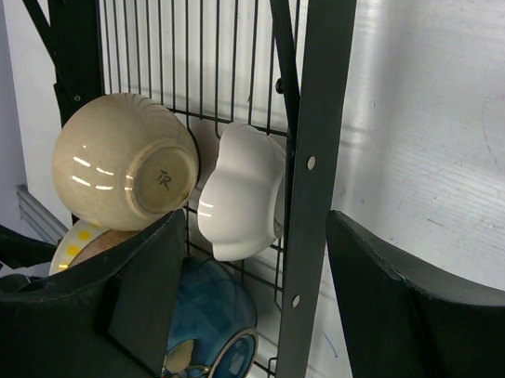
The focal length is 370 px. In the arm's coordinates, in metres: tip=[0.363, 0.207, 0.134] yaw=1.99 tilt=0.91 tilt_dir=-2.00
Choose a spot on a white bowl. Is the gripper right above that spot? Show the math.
White bowl: pixel (242, 200)
Where the gripper would land: (377, 166)
Error right in the picture ~ -0.053 m
Error up in the picture ~ -0.016 m
Picture right, in the arm's axes = (cos(yaw), sin(yaw)) = (cos(1.99), sin(1.99)) = (-0.407, 0.913)
Picture up, in the arm's axes = (-sin(yaw), cos(yaw)) = (-0.913, -0.407)
Move = error right * picture right + error up * picture up = -0.053 * (-0.407, 0.913) + (-0.016) * (-0.913, -0.407) = (0.036, -0.042) m
New position = tip + move = (0.363, 0.207) + (0.036, -0.042) = (0.399, 0.165) m
Length of the move = sqrt(0.036**2 + (-0.042)**2) = 0.055 m
Lined up (within 0.02 m)? 0.055 >= 0.02, so no
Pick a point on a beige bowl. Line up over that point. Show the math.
Beige bowl: pixel (126, 161)
Where the gripper would land: (377, 166)
Error right in the picture ~ -0.138 m
Error up in the picture ~ 0.001 m
Picture right, in the arm's axes = (cos(yaw), sin(yaw)) = (cos(1.99), sin(1.99)) = (-0.407, 0.913)
Picture up, in the arm's axes = (-sin(yaw), cos(yaw)) = (-0.913, -0.407)
Move = error right * picture right + error up * picture up = -0.138 * (-0.407, 0.913) + 0.001 * (-0.913, -0.407) = (0.055, -0.126) m
New position = tip + move = (0.363, 0.207) + (0.055, -0.126) = (0.418, 0.081) m
Length of the move = sqrt(0.055**2 + (-0.126)**2) = 0.137 m
Lined up already (within 0.02 m)? 0.137 >= 0.02, so no
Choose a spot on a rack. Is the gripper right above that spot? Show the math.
Rack: pixel (144, 17)
Where the gripper would land: (377, 166)
Error right in the picture ~ -0.233 m
Error up in the picture ~ 0.115 m
Picture right, in the arm's axes = (cos(yaw), sin(yaw)) = (cos(1.99), sin(1.99)) = (-0.407, 0.913)
Picture up, in the arm's axes = (-sin(yaw), cos(yaw)) = (-0.913, -0.407)
Move = error right * picture right + error up * picture up = -0.233 * (-0.407, 0.913) + 0.115 * (-0.913, -0.407) = (-0.010, -0.260) m
New position = tip + move = (0.363, 0.207) + (-0.010, -0.260) = (0.353, -0.053) m
Length of the move = sqrt((-0.010)**2 + (-0.260)**2) = 0.260 m
Lined up (within 0.02 m)? 0.260 >= 0.02, so no
